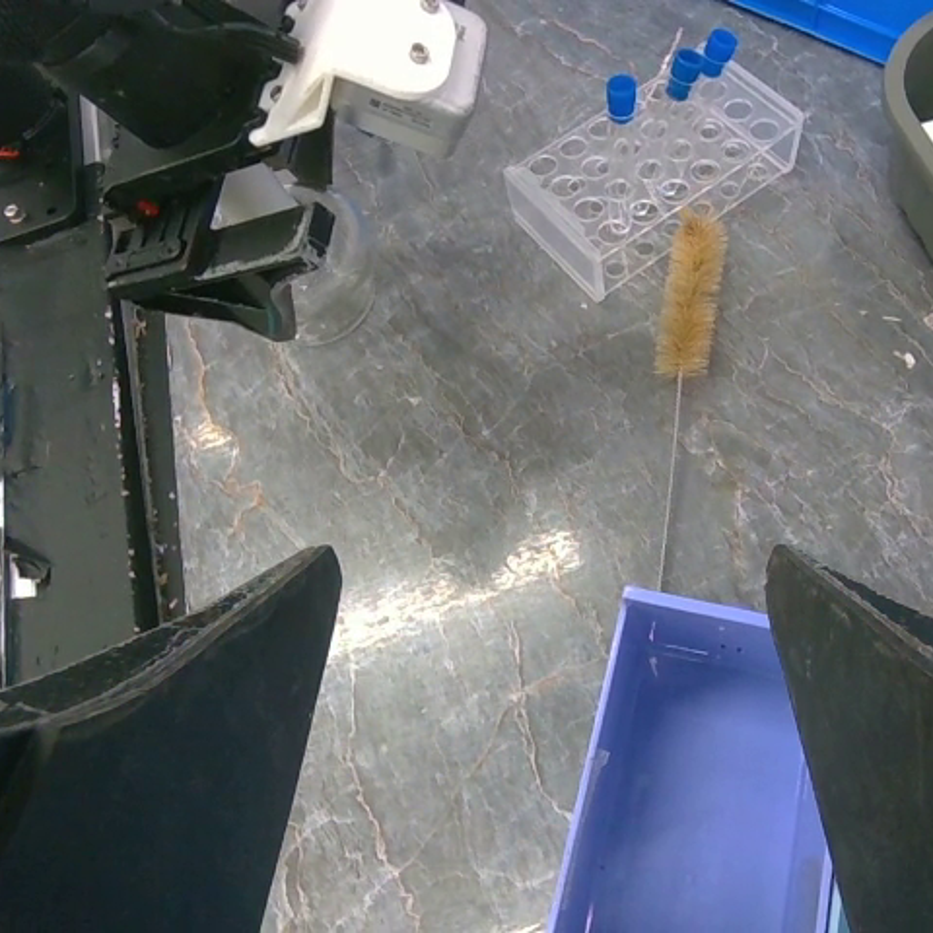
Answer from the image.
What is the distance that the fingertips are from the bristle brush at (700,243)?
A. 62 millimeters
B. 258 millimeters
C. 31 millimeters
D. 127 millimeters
B
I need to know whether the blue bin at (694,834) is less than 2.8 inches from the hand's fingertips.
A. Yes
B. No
B
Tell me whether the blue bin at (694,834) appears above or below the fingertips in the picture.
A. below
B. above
A
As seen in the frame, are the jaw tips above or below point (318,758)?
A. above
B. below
A
